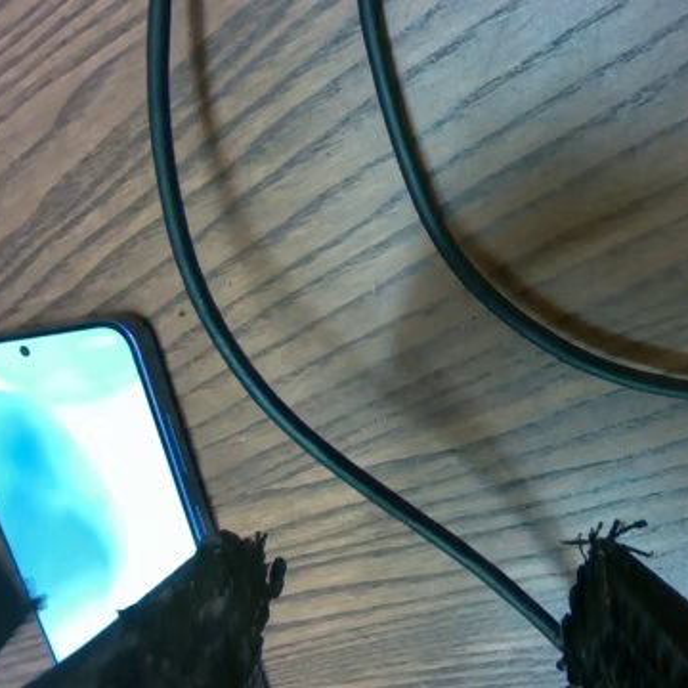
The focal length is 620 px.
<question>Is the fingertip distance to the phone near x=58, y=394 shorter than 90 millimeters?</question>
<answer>No.</answer>
